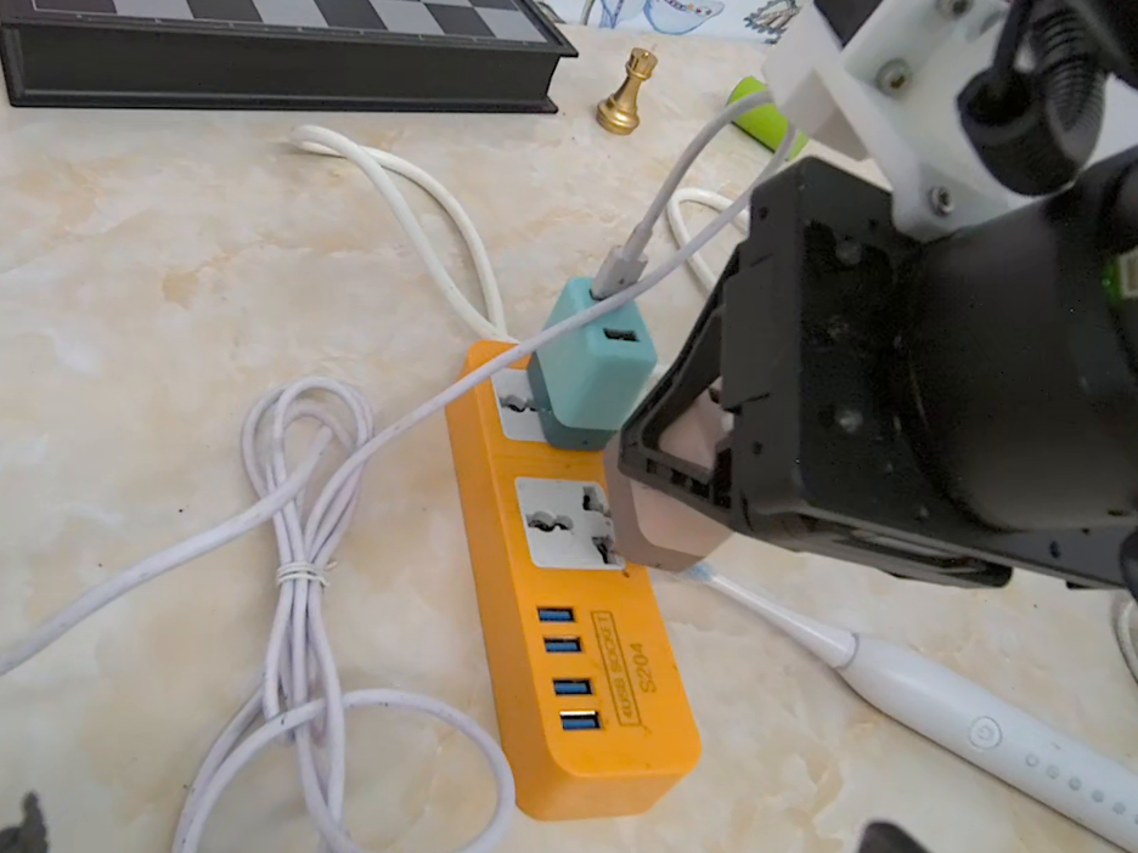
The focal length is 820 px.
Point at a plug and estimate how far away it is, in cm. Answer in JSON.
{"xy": [589, 372], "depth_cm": 26.5}
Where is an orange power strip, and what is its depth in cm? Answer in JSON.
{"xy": [597, 726], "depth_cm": 22.9}
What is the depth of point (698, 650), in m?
0.290
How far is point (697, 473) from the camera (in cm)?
20.5
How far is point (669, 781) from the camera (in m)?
0.231
